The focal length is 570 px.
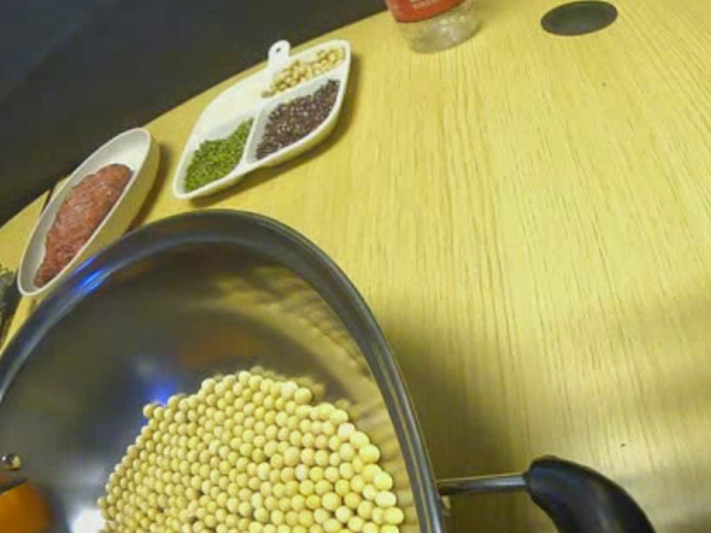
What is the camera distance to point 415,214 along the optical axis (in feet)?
0.86

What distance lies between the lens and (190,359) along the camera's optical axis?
24.3cm

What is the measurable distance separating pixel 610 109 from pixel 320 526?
0.825 feet

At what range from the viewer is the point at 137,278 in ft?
0.74

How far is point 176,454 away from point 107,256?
0.10 meters

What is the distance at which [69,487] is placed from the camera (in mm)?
246

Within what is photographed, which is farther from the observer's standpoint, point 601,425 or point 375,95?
point 375,95

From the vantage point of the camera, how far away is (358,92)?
0.38m

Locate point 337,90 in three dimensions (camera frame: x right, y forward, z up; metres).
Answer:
(-0.019, 0.374, 0.139)

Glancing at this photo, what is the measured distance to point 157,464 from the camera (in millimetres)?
235

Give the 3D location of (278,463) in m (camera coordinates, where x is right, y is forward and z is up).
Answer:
(-0.034, 0.202, -0.084)

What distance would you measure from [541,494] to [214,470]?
0.516 feet

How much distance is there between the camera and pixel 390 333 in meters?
0.23

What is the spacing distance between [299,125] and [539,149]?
17.5 cm

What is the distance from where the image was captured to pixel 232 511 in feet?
0.66

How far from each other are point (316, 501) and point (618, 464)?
10.7 centimetres

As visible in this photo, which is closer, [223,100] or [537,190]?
[537,190]

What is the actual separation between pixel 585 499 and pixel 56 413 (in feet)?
0.84

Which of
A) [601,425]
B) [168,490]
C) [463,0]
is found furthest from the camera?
[463,0]

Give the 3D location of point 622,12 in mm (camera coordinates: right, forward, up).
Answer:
(162, 307, 203)

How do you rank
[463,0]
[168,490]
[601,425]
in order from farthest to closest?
[463,0] → [168,490] → [601,425]

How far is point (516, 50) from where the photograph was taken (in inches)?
12.80

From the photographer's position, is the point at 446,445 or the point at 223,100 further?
the point at 223,100
